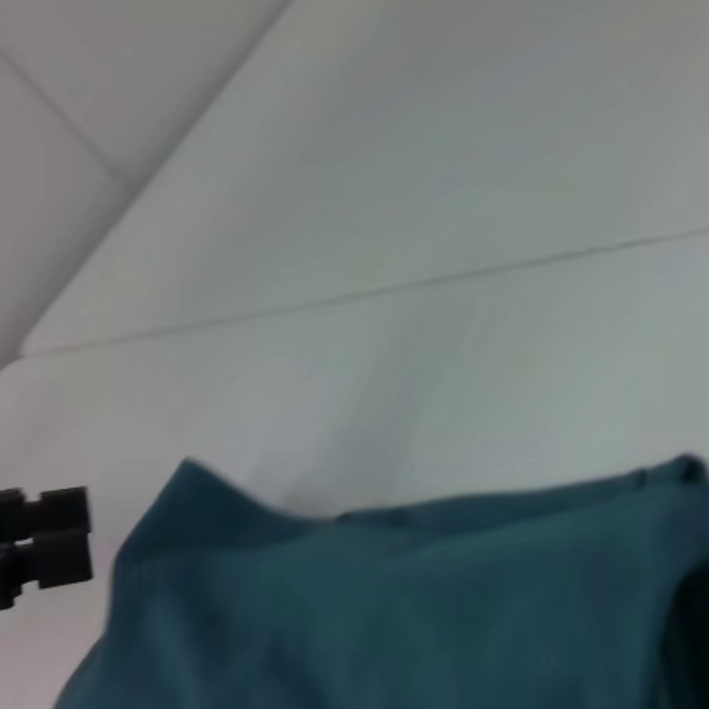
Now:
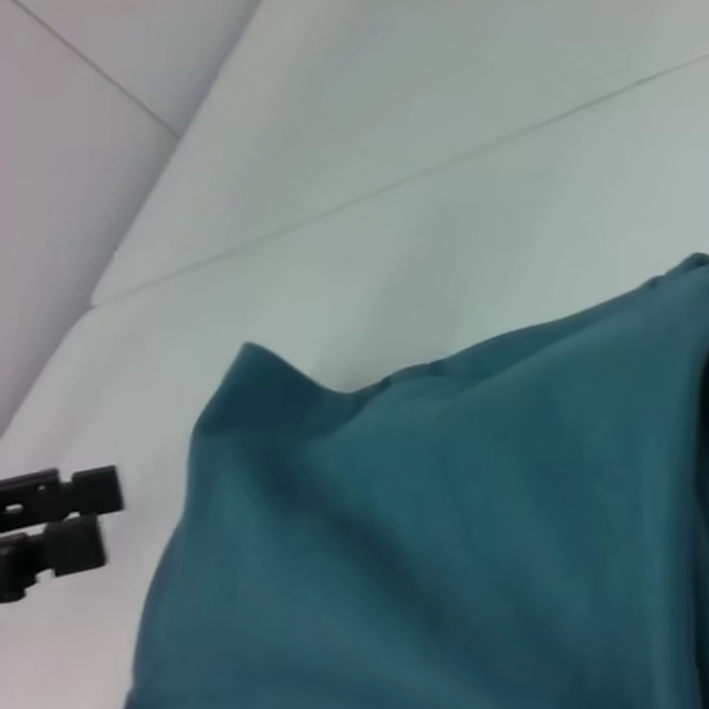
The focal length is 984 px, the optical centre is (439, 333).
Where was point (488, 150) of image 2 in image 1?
[467, 279]
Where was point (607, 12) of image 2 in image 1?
[602, 160]
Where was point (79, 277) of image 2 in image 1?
[10, 322]
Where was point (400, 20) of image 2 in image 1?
[386, 120]
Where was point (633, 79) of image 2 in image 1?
[624, 237]
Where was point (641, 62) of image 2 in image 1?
[634, 221]
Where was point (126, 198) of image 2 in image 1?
[73, 245]
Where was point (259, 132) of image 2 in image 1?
[225, 205]
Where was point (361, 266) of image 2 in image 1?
[320, 375]
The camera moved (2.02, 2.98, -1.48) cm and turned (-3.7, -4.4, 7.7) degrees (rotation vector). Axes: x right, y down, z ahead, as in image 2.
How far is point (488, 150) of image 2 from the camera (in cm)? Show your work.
Match in image 1: (467, 279)
Lens distortion: small
Corrected for the turn = (467, 279) rotated by (3.7, 4.4, -7.7) degrees = (531, 206)
Parallax in y = 206 - 150 = 56 px
Pixels from centre = 206 - 333 = -127 px
Depth = (focal length × move down - pixels from centre × move ahead) / parallax = (984 × 2.98 - (-127) × (-1.48)) / 56 = (2932.32 - 187.96) / 56 = 2744.36 / 56 = 49.0 cm
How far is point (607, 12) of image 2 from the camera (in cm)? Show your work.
Match in image 1: (602, 160)
Lens distortion: small
Corrected for the turn = (602, 160) rotated by (3.7, 4.4, -7.7) degrees = (654, 64)
Parallax in y = 64 - 12 = 52 px
Pixels from centre = 64 - 333 = -269 px
Depth = (focal length × move down - pixels from centre × move ahead) / parallax = (984 × 2.98 - (-269) × (-1.48)) / 52 = (2932.32 - 398.12) / 52 = 2534.2 / 52 = 48.7 cm
